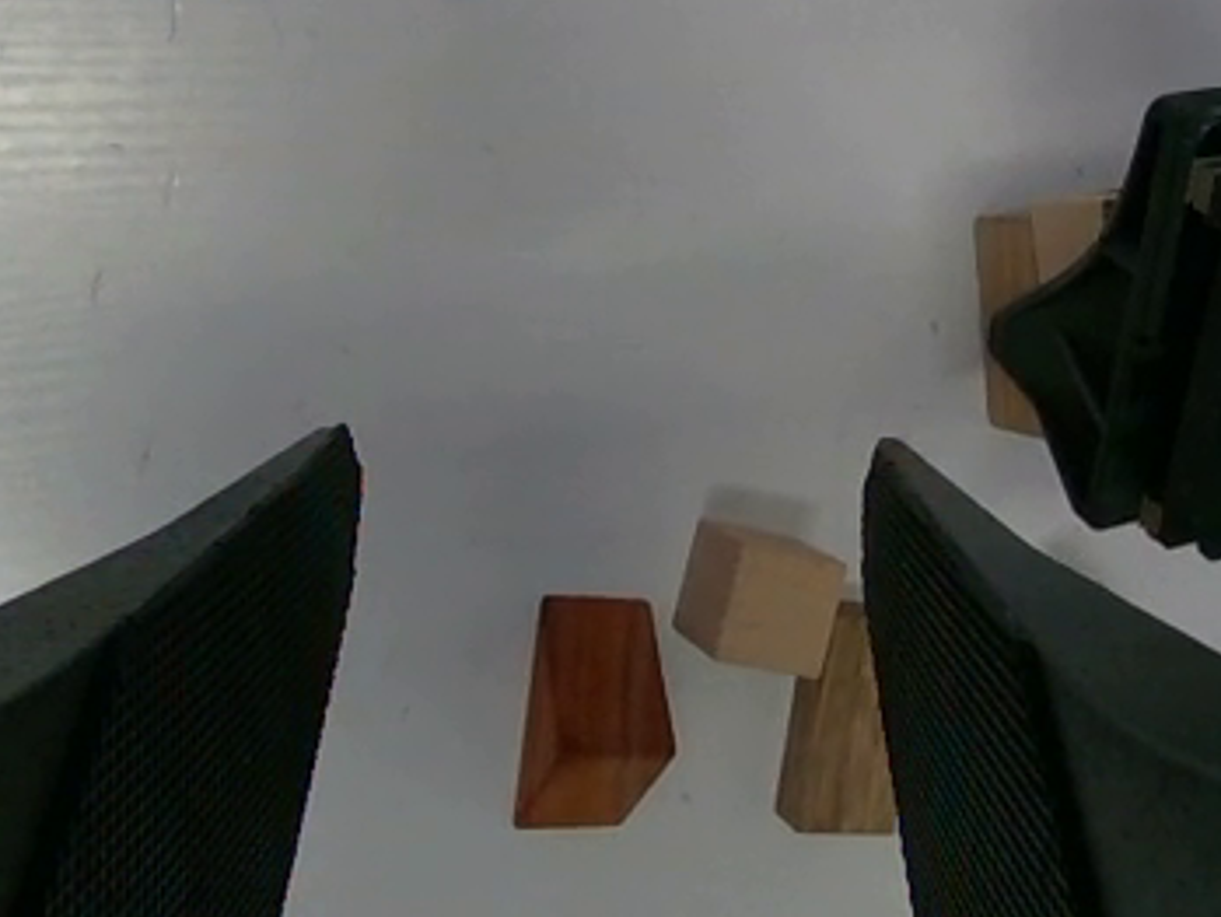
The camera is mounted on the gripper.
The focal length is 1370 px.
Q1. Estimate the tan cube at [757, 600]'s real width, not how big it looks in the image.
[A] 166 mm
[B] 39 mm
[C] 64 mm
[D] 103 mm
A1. [B]

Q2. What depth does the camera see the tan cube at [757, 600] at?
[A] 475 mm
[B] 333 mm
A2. [B]

